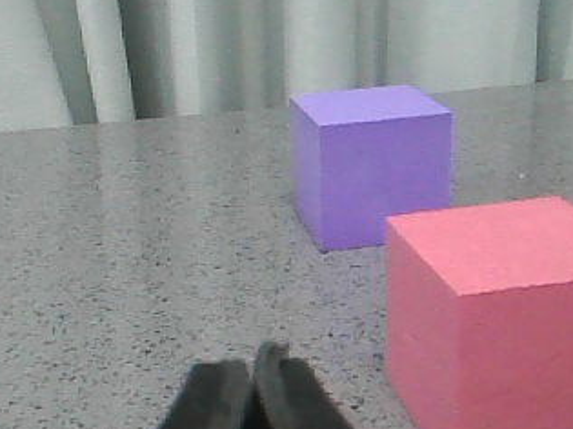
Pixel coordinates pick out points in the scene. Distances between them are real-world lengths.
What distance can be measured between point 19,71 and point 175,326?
1.091 feet

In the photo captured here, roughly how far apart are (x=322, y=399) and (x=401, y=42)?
59.8cm

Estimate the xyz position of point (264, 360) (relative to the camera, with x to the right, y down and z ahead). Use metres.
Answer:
(-0.003, 0.020, 0.119)

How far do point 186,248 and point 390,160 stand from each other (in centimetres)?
10.2

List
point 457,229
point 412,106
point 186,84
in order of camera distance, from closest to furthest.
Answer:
point 457,229 < point 412,106 < point 186,84

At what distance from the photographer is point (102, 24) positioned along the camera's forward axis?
1.972 feet

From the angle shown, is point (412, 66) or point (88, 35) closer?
point (88, 35)

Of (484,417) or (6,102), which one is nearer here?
(484,417)

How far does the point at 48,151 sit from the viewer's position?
1.874ft

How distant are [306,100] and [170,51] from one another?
9.59 inches

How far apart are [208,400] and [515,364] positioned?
0.154m

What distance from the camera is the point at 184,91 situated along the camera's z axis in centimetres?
64.5

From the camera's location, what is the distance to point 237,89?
2.188ft

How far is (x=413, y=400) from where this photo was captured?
276mm

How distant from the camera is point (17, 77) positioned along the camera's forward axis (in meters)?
0.608

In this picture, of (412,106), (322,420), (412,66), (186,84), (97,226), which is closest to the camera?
(322,420)

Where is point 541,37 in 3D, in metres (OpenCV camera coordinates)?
(0.193, -0.135, 0.691)

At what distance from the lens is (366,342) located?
325mm

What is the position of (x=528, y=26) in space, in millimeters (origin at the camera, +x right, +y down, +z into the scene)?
(178, -139, 670)

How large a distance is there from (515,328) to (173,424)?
156 millimetres

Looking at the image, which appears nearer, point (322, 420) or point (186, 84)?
point (322, 420)

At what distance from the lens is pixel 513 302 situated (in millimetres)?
234

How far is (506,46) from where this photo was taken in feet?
2.210
